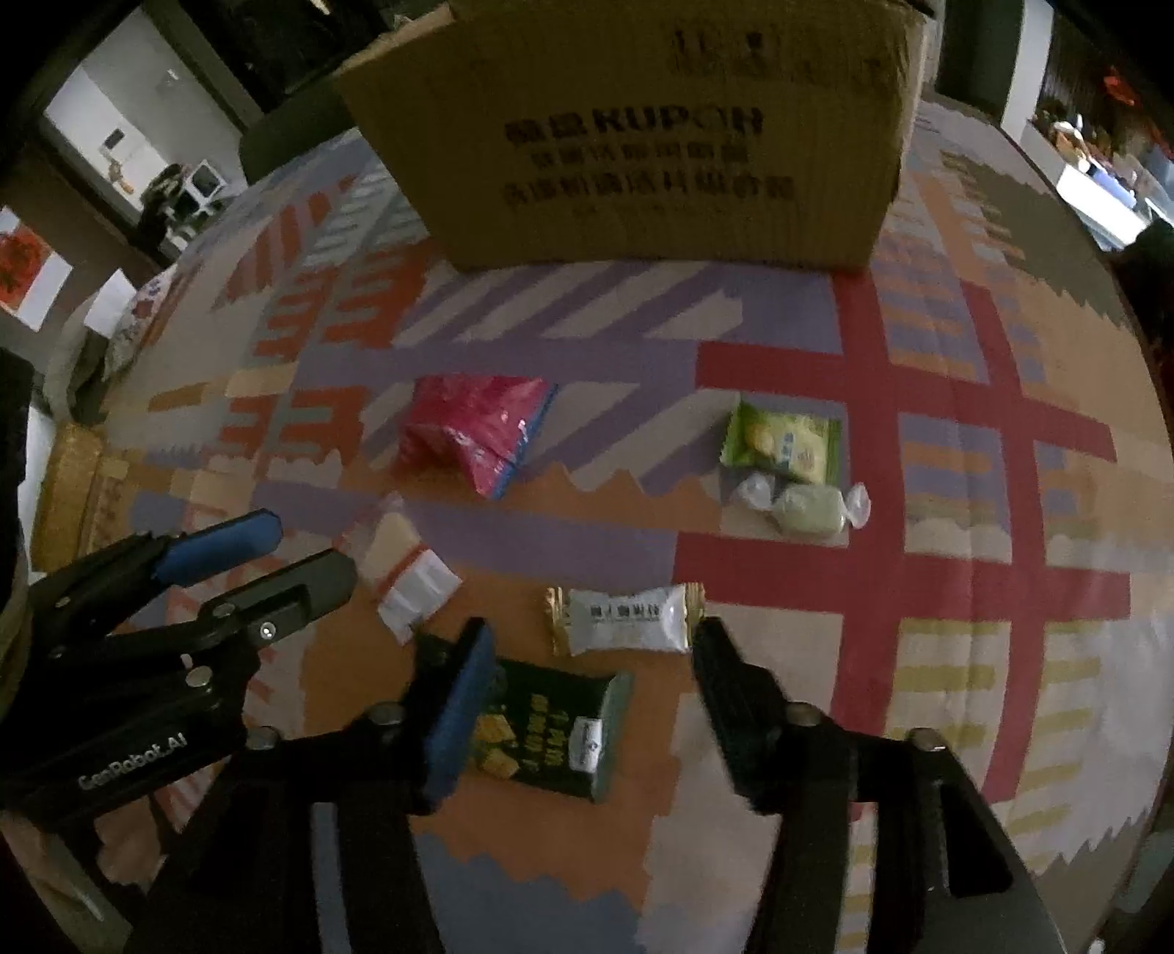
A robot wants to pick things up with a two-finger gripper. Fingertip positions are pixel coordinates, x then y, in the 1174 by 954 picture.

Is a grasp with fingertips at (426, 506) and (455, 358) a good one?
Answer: Yes

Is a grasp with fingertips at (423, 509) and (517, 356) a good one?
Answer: Yes

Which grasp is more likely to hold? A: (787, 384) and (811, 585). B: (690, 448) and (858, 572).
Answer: A

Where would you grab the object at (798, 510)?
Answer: [[776, 569], [790, 390]]

